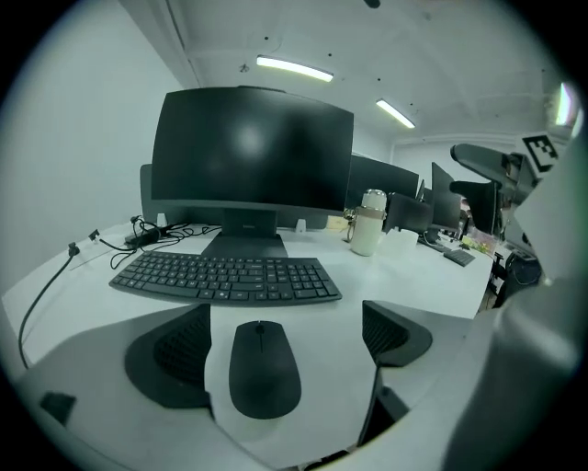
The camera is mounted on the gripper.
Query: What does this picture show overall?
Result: It is a wide-angle view of an office workspace with computer equipment on white desks, seen from behind a gripper's dark-tipped jaws.
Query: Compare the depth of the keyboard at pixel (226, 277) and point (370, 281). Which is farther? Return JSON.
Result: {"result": "point (370, 281)"}
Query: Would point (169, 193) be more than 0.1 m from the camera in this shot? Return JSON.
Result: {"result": true}
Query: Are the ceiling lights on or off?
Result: The ceiling lights are on.
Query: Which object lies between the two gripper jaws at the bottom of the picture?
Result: It is a black computer mouse.
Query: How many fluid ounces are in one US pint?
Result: There are 16 US fluid ounces in one US pint.
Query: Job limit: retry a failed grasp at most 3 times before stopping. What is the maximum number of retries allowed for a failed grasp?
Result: 3 retries
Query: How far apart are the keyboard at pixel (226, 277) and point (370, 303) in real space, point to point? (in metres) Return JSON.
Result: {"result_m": 0.216}
